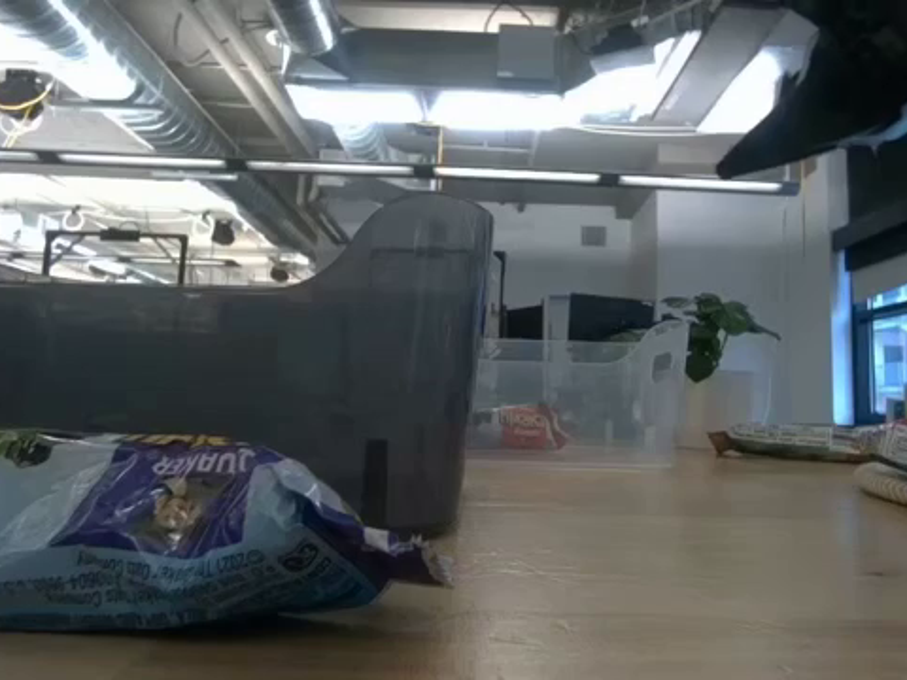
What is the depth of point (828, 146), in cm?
39.5
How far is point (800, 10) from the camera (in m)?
0.387
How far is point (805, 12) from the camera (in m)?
0.385
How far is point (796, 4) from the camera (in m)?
0.384
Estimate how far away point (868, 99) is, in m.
0.320
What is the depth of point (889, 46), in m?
0.302
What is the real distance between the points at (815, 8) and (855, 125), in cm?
9.4
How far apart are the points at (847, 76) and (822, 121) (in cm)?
2.6
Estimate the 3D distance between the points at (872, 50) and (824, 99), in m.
0.033
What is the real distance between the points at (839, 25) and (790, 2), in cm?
3.4
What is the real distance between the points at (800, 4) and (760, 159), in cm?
11.0
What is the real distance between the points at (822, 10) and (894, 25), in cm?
11.0
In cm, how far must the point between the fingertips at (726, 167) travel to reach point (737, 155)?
2.3
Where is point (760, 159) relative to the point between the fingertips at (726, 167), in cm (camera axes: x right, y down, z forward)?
0.9, 0.3, -2.7
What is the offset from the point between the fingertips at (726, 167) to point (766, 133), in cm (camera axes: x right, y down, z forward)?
1.1, -1.1, -3.2
